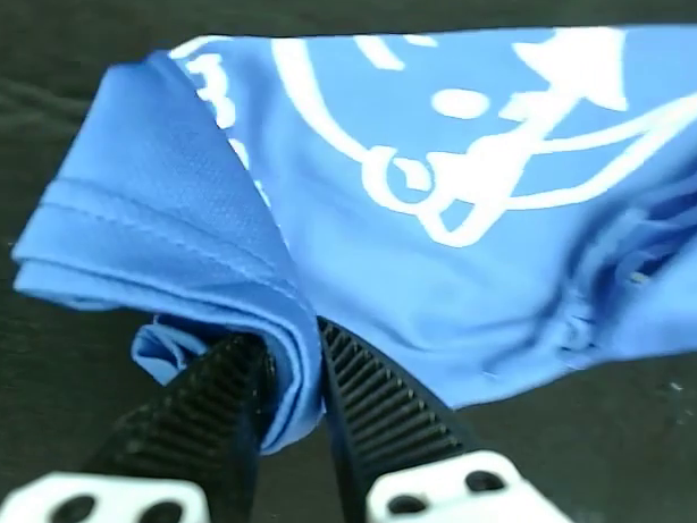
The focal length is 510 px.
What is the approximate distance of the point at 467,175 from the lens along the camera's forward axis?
6.33 inches

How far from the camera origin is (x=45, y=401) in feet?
0.694

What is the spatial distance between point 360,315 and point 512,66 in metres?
0.088

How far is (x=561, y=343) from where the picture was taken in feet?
0.588

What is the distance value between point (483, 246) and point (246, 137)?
0.266 ft

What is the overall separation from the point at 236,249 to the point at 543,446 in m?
0.179

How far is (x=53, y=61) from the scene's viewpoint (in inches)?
5.93

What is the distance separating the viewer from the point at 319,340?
12.2 cm

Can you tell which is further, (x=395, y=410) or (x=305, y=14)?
(x=305, y=14)

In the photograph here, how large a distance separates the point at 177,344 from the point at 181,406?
0.138 feet

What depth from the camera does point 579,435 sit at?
0.755 feet

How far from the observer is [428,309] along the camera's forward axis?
0.167 metres

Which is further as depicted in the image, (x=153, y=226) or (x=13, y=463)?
(x=13, y=463)

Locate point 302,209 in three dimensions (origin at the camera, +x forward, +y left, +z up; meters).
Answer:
(0.153, 0.014, 0.016)

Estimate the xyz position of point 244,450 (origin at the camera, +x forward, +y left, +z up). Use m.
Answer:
(0.096, 0.019, -0.035)

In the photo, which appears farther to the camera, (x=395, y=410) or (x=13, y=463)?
(x=13, y=463)

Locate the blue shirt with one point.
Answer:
(467, 216)

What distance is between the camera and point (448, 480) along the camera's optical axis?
0.078 meters
